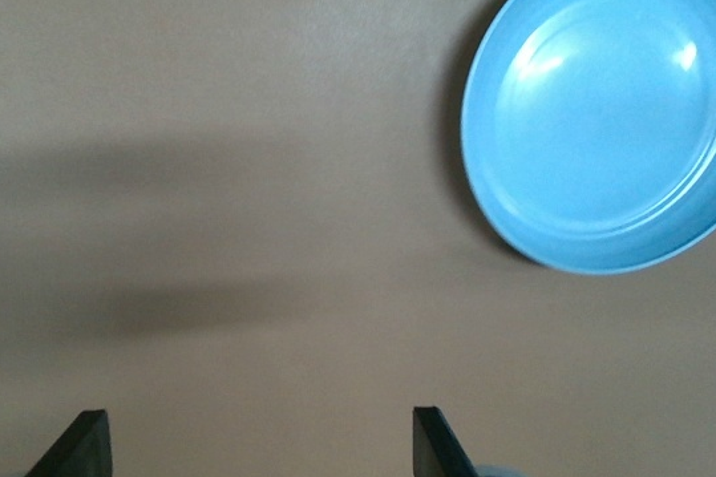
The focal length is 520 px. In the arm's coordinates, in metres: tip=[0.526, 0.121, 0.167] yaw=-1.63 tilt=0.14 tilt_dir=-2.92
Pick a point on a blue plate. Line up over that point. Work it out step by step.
Blue plate: pixel (590, 106)
Spot straight below the gripper: (266, 256)
Error right in the image ≈ 0.200 m
Error up in the image ≈ 0.092 m
Image right, in the arm's axes = (cos(yaw), sin(yaw)) = (cos(-1.63), sin(-1.63)) = (-0.059, -0.998)
Image up, in the arm's axes = (-sin(yaw), cos(yaw)) = (0.998, -0.059)
Move = error right · image right + error up · image up = 0.200 · (-0.059, -0.998) + 0.092 · (0.998, -0.059) = (0.080, -0.205) m
Target = tip + move = (0.526, 0.121) + (0.080, -0.205) = (0.606, -0.084) m
Distance to move = √(0.080² + (-0.205)²) = 0.220 m
Lined up to begin with (within 0.02 m)? 0.220 ≥ 0.02, so no
